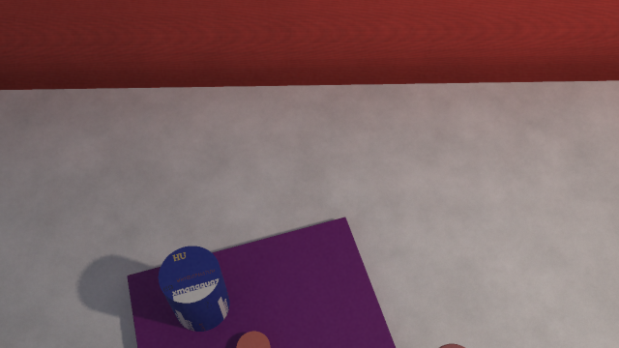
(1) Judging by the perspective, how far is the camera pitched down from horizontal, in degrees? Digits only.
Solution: 57
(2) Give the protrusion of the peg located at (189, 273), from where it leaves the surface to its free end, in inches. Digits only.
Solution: 2.7
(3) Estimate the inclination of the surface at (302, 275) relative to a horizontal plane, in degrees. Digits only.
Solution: 0
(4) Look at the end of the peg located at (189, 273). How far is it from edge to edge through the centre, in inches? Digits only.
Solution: 1.9
